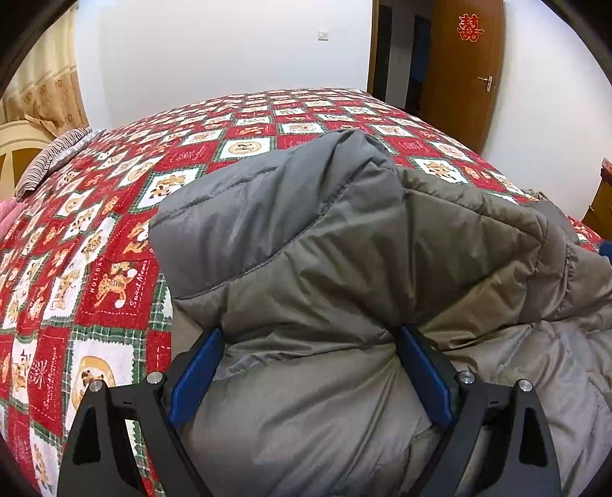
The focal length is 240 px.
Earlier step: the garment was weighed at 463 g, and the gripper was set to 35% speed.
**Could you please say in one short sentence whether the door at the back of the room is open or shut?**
The door is open.

**What's the distance to the spot at [259, 161] from the camera position (meters)?**
0.101 m

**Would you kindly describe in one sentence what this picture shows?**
A two-fingered gripper is holding a puffy padded garment above a bed with a patterned red, white and green cover, in a room with white walls and a doorway at the back.

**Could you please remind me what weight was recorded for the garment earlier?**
It was 463 g.

**Tell me whether the large grey padded jacket at [325, 237] is closer to the camera than the spot at [239, 70]. Return a boolean.**
true

**The spot at [127, 172] is how far from the camera (meters)?**
0.317 m

**What depth does the camera see the spot at [354, 195] at (meters)?**
0.085 m

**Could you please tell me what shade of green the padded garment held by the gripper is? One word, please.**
Grey

